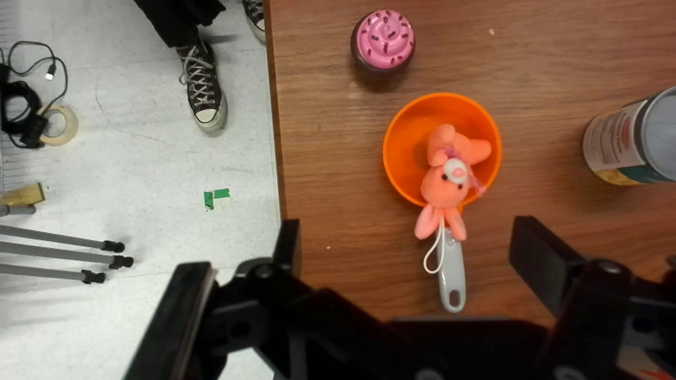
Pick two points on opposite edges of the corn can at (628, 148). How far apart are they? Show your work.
Physical size ≈ 6.1 cm
Edges: (628, 104), (628, 184)
Size in the image = 184 - 104 = 80 px
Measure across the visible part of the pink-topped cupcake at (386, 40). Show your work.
Physical size ≈ 4.7 cm
Edges: (353, 49), (413, 33)
Size in the image = √((413 - 353)² + (49 - 33)²) = 62 px
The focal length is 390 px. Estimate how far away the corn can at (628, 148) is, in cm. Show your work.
Depth = focal length · physical size / size in the image = 390 · 6.1 / 80 = 29.7 cm
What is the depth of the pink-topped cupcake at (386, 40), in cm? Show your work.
Depth = focal length · physical size / size in the image = 390 · 4.7 / 62 = 29.6 cm
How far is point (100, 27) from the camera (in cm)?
110.2
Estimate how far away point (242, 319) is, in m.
0.111
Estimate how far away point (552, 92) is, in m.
0.326
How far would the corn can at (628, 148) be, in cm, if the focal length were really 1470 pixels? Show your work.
Depth = focal length · physical size / size in the image = 1470 · 6.1 / 80 = 112.1 cm
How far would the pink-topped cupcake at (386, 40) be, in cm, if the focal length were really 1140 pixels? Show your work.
Depth = focal length · physical size / size in the image = 1140 · 4.7 / 62 = 86.4 cm
